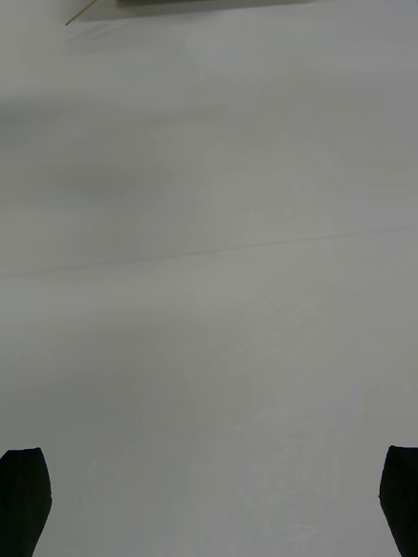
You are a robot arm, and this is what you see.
The actual distance between the spot at column 213, row 329 and the spot at column 50, row 396 is close to one hundred sixty-seven millimetres.
Of the spot at column 267, row 122 and the spot at column 237, row 330, the more remote from the camera is the spot at column 267, row 122.
The spot at column 375, row 427 has a depth from the camera of three hundred forty-one millimetres.
The straight-line distance between the spot at column 164, row 334 and the spot at column 10, row 434 is one hundred sixty-four millimetres.
Relative to the camera, the spot at column 164, row 334 sits at a depth of three hundred seventy-four millimetres.
The range from the camera to the spot at column 50, row 396 is three hundred fifty millimetres.
Measured from the camera, the spot at column 213, row 329 is three hundred seventy-six millimetres away.
The estimated depth of the spot at column 10, row 434 from the camera is three hundred thirty-seven millimetres.
